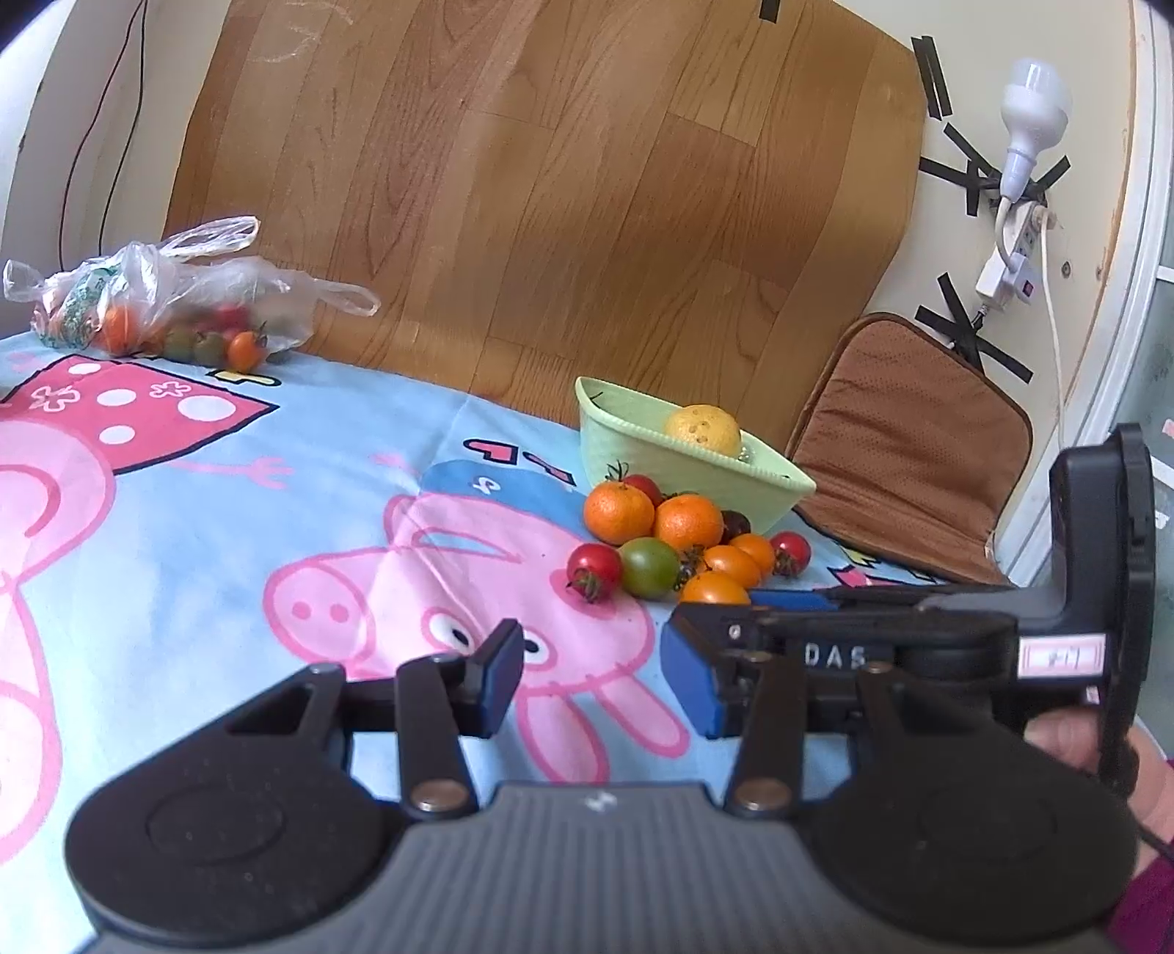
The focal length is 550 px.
Q: Quick one: in the image, is the plastic bag @ 213,326 right of the green tomato @ 650,561 or left of it?
[A] right
[B] left
A: [B]
Q: Would moving the brown cushion @ 915,452 left or right bring it to the horizontal centre of the image?
[A] left
[B] right
A: [A]
Q: Could you work out how the pale green bowl @ 605,445 must move to reach the lemon @ 703,425, in terms of the camera's left/right, up/down and forward/back?
[A] right 8.1 cm, down 2.8 cm and forward 10.2 cm
[B] left 8.1 cm, down 2.8 cm and forward 10.2 cm
[C] left 8.1 cm, up 2.8 cm and forward 10.2 cm
[D] right 8.1 cm, up 2.8 cm and forward 10.2 cm
A: [D]
Q: quick depth q: does the green tomato @ 650,561 need to go farther from the cam or closer to the cam to get to the brown cushion @ 915,452?
[A] farther
[B] closer
A: [A]
Q: hey, quick one: if someone slid the brown cushion @ 915,452 over to the plastic bag @ 213,326, would it be getting closer to the camera or farther from it?
[A] farther
[B] closer
A: [B]
Q: Toward the plastic bag @ 213,326, does the green tomato @ 650,561 need to move up or down in the image?
[A] up
[B] down
A: [A]
Q: is a 5.1 cm opening between the fingers too small for the green tomato @ 650,561?
[A] Yes
[B] No
A: [B]
